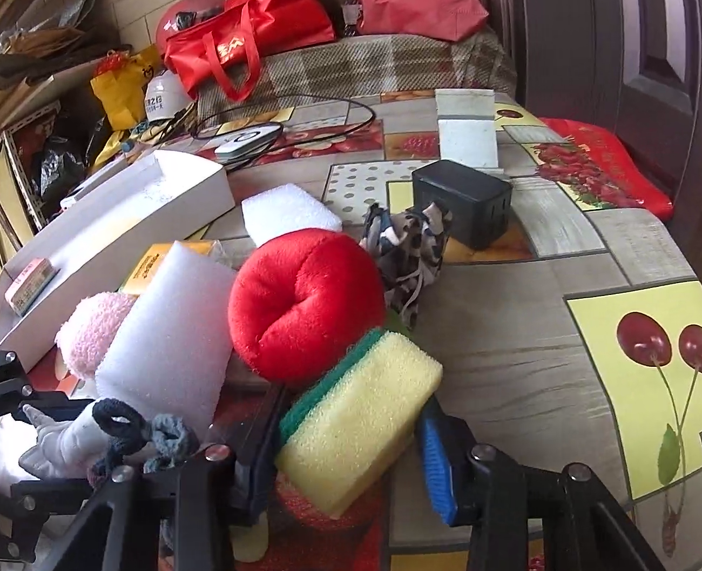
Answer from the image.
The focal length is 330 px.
- Measure the straight-line distance from the point at [80, 293] to the black cube @ [462, 202]. (in cm) Digits only.
= 29
- The green backing @ [329, 387] is how far from the point at [502, 309]? (in cm) Digits only.
= 11
- The red plush @ [305, 300] or the black cube @ [462, 202], which one's closer?
= red plush
- Say the depth of the patterned cloth @ [403, 251]. (in cm) Digits only.
= 15
